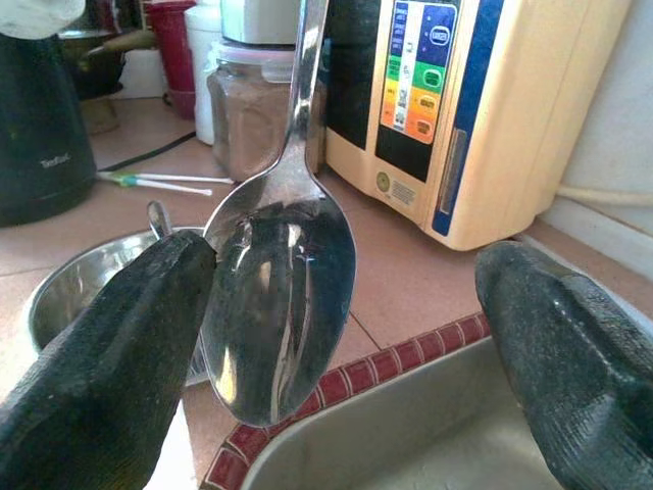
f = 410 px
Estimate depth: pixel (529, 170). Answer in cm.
33.1 cm.

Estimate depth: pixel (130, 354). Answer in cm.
6.0 cm.

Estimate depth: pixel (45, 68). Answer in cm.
35.4 cm.

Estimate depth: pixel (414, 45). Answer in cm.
32.1 cm.

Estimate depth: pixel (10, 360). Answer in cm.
24.9 cm.

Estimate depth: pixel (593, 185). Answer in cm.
38.7 cm.

